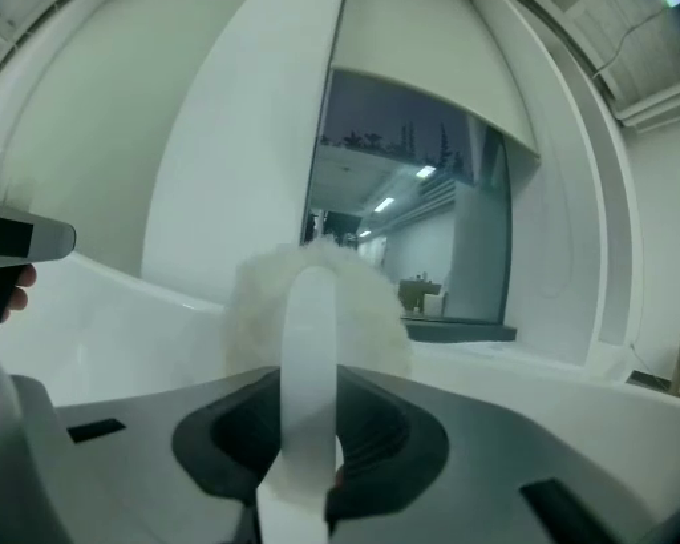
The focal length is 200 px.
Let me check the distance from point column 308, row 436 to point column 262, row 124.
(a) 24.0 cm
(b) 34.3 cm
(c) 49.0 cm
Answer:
b
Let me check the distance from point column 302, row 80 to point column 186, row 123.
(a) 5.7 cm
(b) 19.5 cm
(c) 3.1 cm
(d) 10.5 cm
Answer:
b
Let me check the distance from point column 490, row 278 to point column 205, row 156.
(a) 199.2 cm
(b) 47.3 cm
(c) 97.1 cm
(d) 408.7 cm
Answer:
c
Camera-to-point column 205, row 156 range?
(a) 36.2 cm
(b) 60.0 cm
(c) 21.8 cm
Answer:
c
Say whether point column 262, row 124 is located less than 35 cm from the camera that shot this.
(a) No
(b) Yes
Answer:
b
